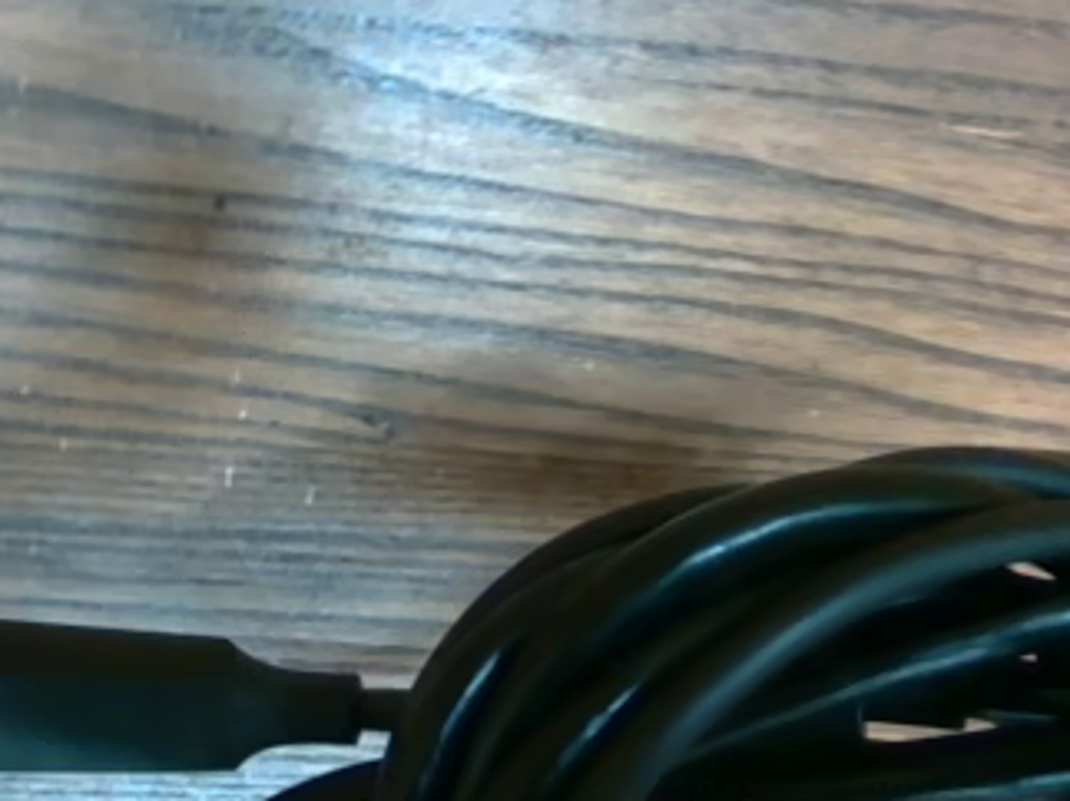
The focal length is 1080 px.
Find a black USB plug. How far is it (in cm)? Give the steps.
Location: (91, 700)
Edges: (119, 630), (119, 769)
Size in pixels = 769 - 630 = 139 px
True size: about 1.6 cm
Depth = focal length * true size / size in pixels = 1080 * 1.6 / 139 = 12.4 cm
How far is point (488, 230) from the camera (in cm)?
16.3
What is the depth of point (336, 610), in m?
0.176
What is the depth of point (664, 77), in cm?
16.1
